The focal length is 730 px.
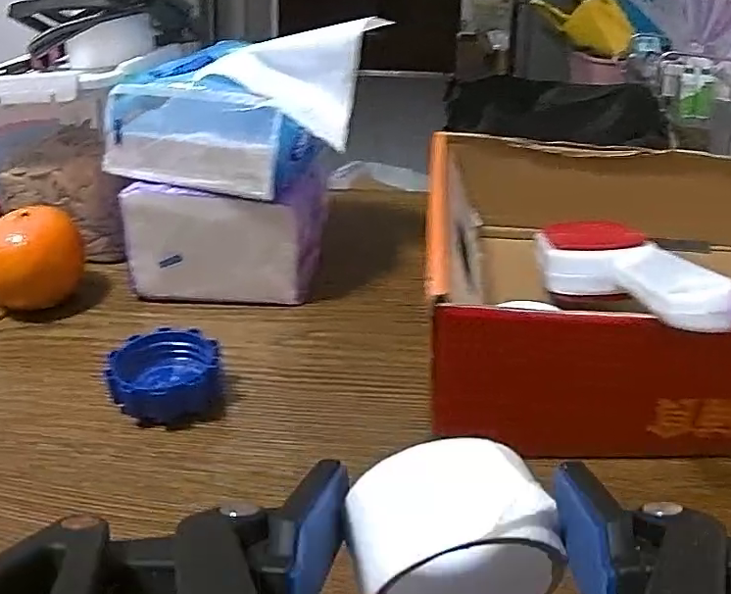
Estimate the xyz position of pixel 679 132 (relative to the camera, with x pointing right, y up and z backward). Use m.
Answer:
(0.898, 0.480, -1.945)

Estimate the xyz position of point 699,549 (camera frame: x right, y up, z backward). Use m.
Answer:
(0.044, -0.034, -0.087)

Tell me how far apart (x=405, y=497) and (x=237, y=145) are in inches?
10.53

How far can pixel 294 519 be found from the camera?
0.376 ft

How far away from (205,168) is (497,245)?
0.198 meters

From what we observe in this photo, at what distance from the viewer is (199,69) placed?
375 millimetres

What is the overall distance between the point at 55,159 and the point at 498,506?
0.388 meters

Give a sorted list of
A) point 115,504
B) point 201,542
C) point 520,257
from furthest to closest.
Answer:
point 520,257 → point 115,504 → point 201,542

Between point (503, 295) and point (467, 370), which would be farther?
point (503, 295)

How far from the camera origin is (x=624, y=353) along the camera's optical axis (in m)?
0.257

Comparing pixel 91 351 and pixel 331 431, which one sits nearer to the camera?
pixel 331 431

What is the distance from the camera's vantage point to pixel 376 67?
4.618 meters

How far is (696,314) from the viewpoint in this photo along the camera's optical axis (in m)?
0.220

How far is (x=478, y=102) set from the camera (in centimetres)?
146.0

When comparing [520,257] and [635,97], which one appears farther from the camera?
[635,97]

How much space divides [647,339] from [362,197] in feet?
1.078

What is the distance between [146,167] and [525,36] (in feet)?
9.037

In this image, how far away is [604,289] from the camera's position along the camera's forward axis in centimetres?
32.4

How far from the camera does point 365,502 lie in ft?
0.445

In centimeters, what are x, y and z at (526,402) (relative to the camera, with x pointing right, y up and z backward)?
(6.1, -4.0, -27.3)

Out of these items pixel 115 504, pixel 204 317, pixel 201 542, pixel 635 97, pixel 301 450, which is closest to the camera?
pixel 201 542

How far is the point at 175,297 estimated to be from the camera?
1.333 ft

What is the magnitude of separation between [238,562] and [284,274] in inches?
12.23
